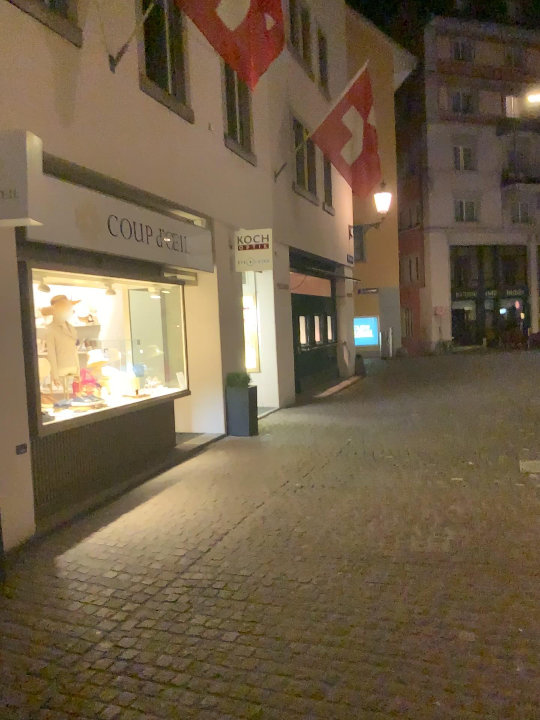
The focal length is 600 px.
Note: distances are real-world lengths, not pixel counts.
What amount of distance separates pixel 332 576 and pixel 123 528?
1.87 m

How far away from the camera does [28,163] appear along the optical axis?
399cm

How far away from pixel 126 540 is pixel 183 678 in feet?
6.11

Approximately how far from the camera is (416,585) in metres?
3.49

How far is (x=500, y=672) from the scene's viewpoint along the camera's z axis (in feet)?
8.54

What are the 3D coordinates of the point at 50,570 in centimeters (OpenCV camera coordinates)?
(-148, 148, 404)

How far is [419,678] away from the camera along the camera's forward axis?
8.59 feet

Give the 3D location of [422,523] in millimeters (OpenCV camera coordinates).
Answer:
(1142, 1276, 4457)

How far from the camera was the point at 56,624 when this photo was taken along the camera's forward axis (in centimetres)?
339

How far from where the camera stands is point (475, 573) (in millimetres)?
3566

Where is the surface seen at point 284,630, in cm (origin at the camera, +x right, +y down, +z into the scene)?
(8, 145, 312)

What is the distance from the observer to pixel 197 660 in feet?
9.60

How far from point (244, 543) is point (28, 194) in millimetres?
2870

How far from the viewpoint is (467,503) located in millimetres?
4781

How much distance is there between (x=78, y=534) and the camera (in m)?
4.64
